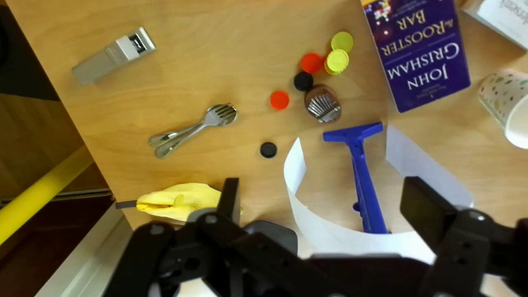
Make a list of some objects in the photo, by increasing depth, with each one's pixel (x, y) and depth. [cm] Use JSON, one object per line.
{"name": "blue plastic squeegee", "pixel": [368, 205], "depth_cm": 38.4}
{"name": "spotted paper cup", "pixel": [504, 93], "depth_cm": 40.3}
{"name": "purple paperback book", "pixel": [419, 45], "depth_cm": 42.4}
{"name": "yellow round token", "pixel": [337, 60], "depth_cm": 45.4}
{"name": "yellow round token", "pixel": [343, 40], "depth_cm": 45.4}
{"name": "red round token", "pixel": [311, 63], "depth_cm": 47.7}
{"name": "black round token", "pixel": [303, 81], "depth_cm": 49.2}
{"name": "red round token", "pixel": [279, 100], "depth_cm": 51.4}
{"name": "silver fork", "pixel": [223, 115], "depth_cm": 52.7}
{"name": "black round token", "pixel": [268, 150], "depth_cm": 56.7}
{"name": "silver fork", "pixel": [156, 140], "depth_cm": 57.7}
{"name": "yellow cloth", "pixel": [177, 202], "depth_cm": 59.9}

